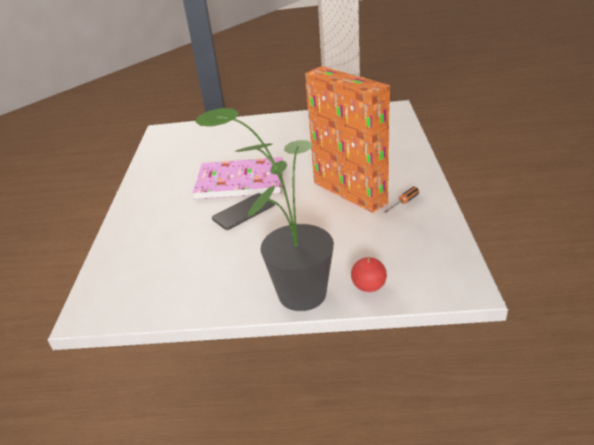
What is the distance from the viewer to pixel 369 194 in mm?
1159

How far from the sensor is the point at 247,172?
133.8 cm

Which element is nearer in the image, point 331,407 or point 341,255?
point 341,255

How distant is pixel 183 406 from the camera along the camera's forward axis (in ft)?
5.329

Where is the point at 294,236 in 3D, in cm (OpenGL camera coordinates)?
(-0.4, -2.3, -91.3)

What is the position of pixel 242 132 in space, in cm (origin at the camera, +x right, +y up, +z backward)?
(-15.9, 26.2, -156.5)

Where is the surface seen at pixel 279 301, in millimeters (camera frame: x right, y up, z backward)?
(-32, -144, -982)

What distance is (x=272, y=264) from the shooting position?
0.892 m

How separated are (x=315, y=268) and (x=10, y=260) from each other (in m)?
1.919

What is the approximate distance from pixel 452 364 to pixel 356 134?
2.987 feet

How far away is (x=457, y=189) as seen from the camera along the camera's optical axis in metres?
2.450

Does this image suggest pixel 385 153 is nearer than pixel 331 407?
Yes

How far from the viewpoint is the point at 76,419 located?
1614 millimetres

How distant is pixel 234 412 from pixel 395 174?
0.851 meters

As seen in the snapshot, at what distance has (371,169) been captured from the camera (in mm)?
1117

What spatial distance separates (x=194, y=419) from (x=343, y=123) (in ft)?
3.282

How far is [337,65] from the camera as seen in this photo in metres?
2.700

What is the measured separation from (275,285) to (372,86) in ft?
1.406

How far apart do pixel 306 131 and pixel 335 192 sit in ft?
1.124

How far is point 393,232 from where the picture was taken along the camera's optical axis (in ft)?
3.675
